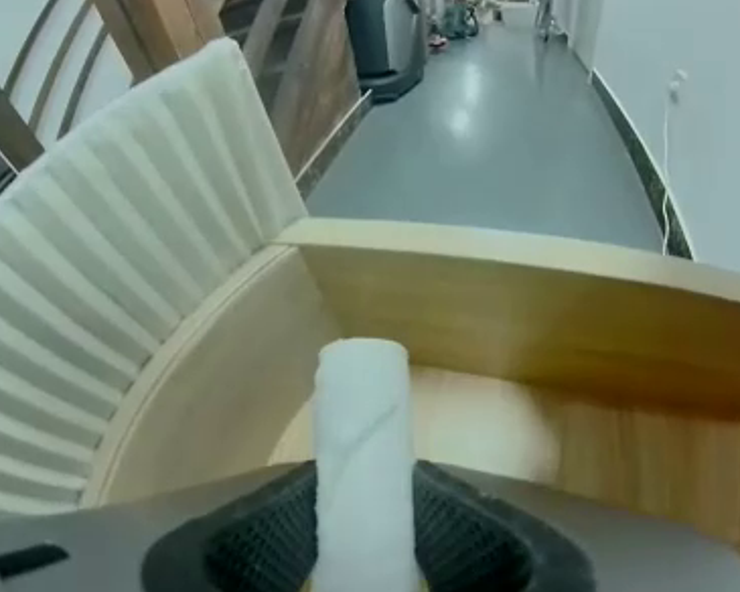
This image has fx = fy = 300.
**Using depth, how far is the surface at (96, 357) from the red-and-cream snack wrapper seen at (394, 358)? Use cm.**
red-and-cream snack wrapper not visible

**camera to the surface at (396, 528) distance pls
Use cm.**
8.0 centimetres

